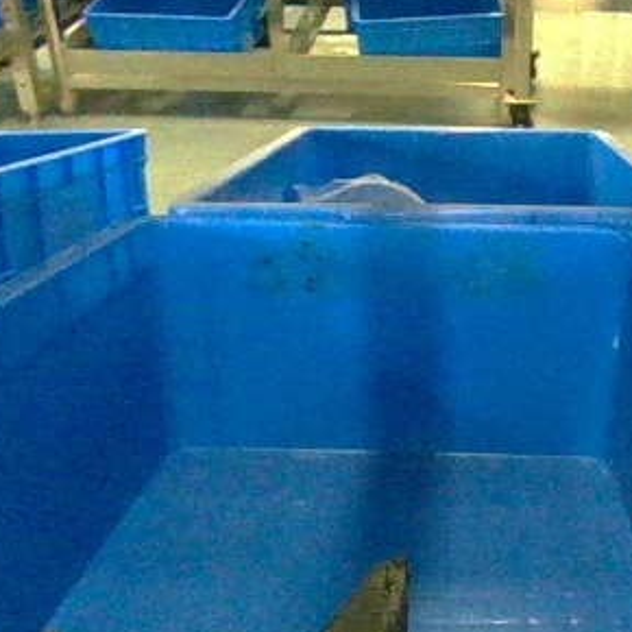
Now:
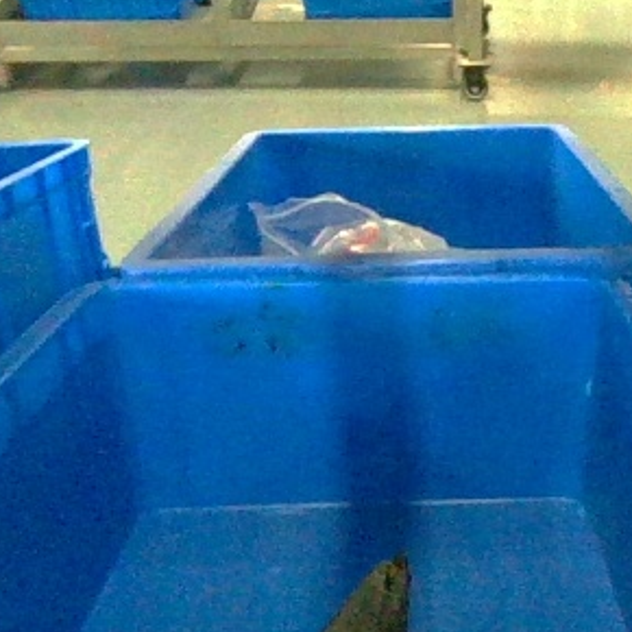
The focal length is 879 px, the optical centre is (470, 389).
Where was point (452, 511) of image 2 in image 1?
[476, 462]
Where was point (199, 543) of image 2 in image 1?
[226, 477]
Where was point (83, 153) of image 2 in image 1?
[140, 140]
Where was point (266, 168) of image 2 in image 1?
[314, 160]
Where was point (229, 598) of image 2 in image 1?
[252, 524]
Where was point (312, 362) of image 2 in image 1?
[346, 305]
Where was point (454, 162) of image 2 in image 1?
[495, 162]
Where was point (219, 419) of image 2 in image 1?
[253, 358]
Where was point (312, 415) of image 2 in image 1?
[344, 358]
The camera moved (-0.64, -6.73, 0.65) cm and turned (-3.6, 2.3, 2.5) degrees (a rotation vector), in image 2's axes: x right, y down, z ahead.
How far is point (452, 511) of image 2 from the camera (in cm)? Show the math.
Same point in image 1: (476, 462)
Lens distortion: small
Corrected for the turn = (476, 462) rotated by (3.6, -2.3, -2.5) degrees = (443, 407)
Shift in y = 407 − 511 = -104 px
Pixels from centre = 407 − 389 = 18 px
Depth = (focal length × move down − pixels from centre × move ahead) / shift = (879 × (-6.73) − 18 × 0.65) / (-104) = (-5915.67 − 11.7) / (-104) = -5927.37 / (-104) = 57.0 cm
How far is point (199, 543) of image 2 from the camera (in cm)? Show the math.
Same point in image 1: (226, 477)
Lens distortion: small
Corrected for the turn = (226, 477) rotated by (3.6, -2.3, -2.5) degrees = (192, 434)
Shift in y = 434 − 543 = -109 px
Pixels from centre = 434 − 389 = 45 px
Depth = (focal length × move down − pixels from centre × move ahead) / shift = (879 × (-6.73) − 45 × 0.65) / (-109) = (-5915.67 − 29.25) / (-109) = -5944.92 / (-109) = 54.5 cm
